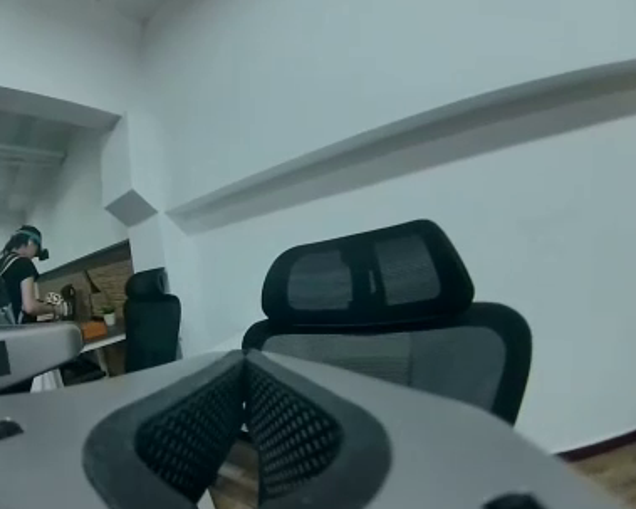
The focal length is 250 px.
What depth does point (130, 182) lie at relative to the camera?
3.325 ft

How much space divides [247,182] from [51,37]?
4.666 feet

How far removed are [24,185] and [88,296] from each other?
110.26 inches

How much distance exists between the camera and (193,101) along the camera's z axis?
101.1 cm

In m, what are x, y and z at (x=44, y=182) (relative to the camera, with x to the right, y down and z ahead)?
(-3.909, -1.016, 2.218)

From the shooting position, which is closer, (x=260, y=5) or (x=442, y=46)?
(x=442, y=46)

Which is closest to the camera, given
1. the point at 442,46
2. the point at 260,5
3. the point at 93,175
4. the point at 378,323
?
the point at 378,323

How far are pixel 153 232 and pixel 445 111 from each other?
1.419 m

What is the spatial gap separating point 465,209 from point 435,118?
30.9cm

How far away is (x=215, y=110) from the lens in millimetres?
971

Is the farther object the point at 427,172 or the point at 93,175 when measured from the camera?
the point at 93,175

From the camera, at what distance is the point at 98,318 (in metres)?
1.665

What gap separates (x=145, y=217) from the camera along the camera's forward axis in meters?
1.199

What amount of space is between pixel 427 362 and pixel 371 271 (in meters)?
0.176

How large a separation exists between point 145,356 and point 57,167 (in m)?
2.972

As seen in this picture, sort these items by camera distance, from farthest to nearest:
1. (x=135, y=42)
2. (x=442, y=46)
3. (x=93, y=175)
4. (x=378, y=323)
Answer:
(x=93, y=175), (x=135, y=42), (x=442, y=46), (x=378, y=323)

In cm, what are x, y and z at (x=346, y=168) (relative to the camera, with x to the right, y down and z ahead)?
(11.8, -32.4, 96.3)

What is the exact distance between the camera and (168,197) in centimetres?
112.8

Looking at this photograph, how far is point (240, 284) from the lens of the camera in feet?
3.898

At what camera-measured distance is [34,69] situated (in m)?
0.531

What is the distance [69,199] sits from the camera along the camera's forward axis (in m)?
1.818

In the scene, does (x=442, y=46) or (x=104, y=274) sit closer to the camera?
(x=442, y=46)

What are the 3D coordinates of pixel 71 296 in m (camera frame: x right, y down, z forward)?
(-2.801, 0.579, 2.051)
